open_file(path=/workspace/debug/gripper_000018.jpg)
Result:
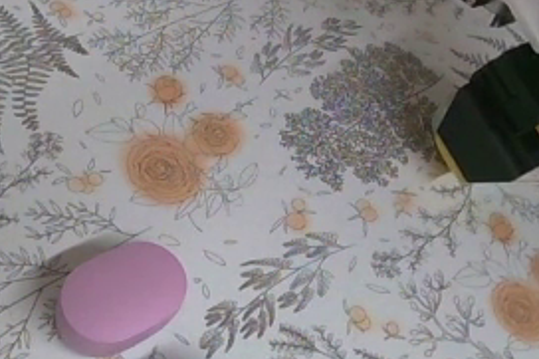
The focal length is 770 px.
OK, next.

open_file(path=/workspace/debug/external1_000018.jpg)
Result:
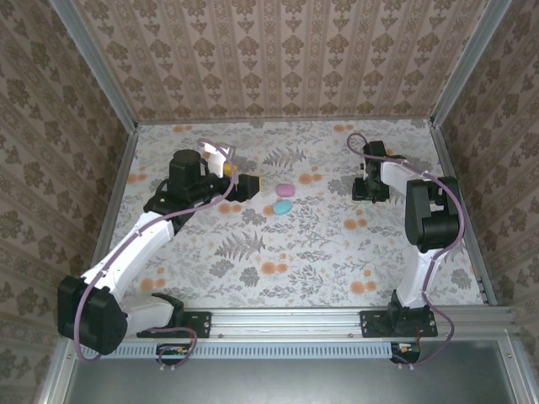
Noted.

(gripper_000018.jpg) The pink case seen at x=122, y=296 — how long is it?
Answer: 61 millimetres
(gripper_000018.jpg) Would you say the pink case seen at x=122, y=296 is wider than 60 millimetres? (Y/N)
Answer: N
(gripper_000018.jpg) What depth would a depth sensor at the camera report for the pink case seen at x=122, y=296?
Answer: 336 millimetres
